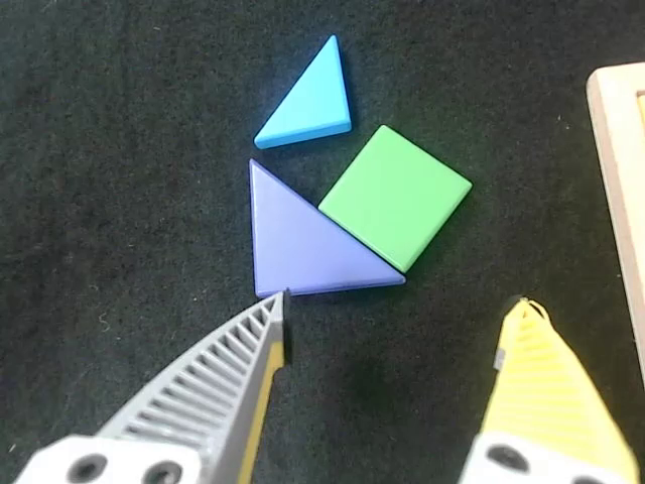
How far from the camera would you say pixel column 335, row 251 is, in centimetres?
approximately 14 centimetres
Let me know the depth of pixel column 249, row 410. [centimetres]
approximately 9 centimetres
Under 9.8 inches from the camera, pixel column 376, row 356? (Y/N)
Y
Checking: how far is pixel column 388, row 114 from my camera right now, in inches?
approximately 6 inches
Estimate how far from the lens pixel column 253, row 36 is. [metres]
approximately 0.17 metres
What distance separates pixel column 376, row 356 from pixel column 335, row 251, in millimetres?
approximately 35 millimetres
